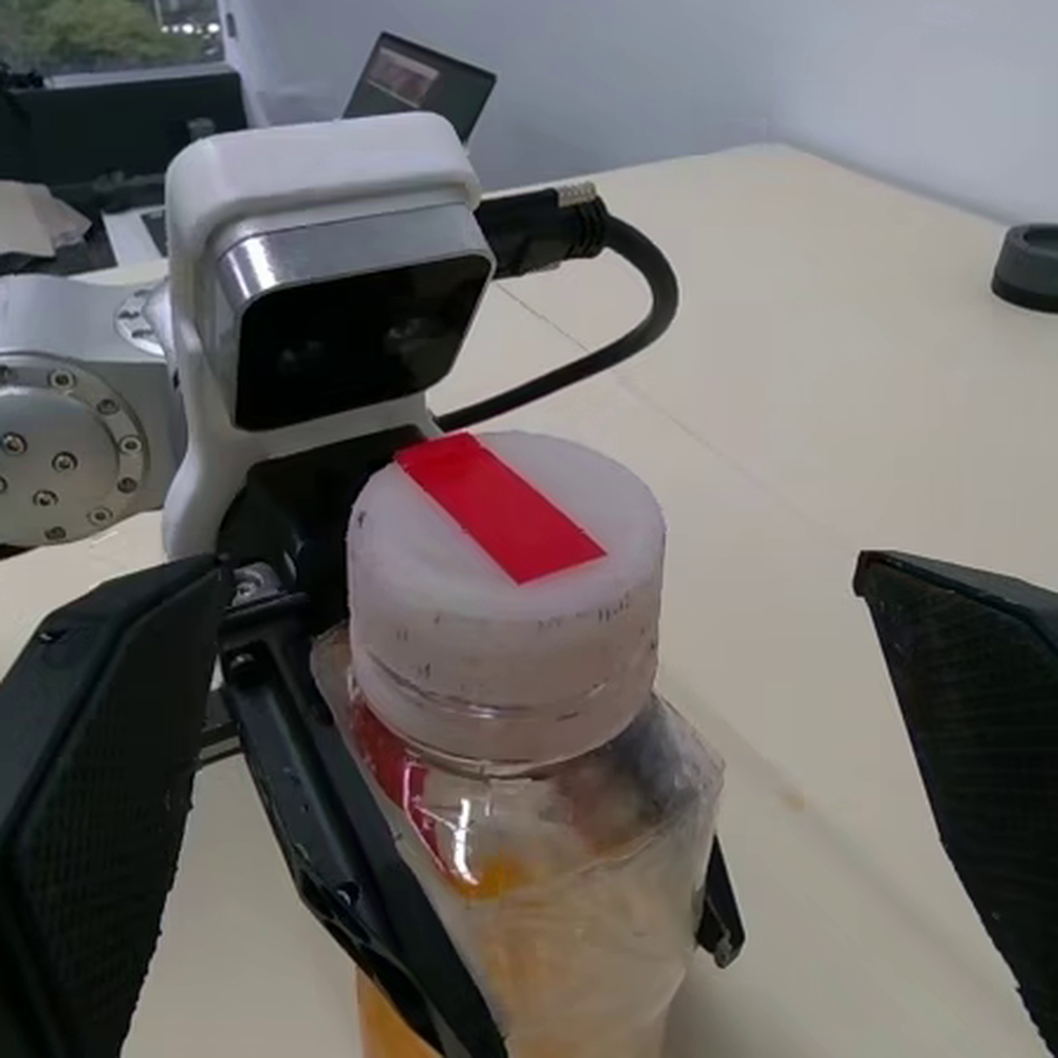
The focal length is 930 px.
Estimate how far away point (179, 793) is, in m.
0.084
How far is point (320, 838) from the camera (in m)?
0.122
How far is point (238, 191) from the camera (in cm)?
13.2
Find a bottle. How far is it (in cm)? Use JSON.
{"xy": [546, 793], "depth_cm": 11.7}
